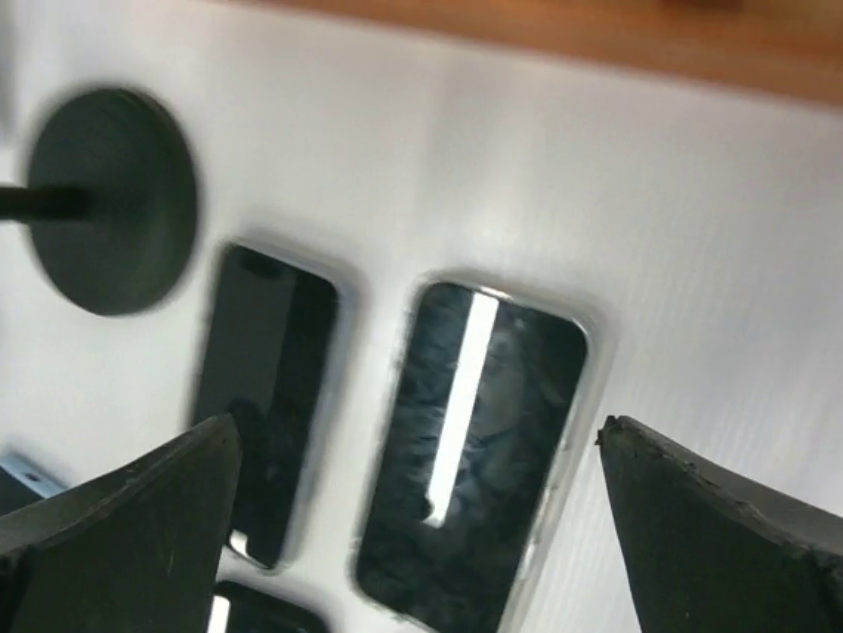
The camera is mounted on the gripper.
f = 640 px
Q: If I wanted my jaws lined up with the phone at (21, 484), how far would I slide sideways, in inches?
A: left 9.5 inches
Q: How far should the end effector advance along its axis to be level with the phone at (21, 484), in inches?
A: 4.0 inches
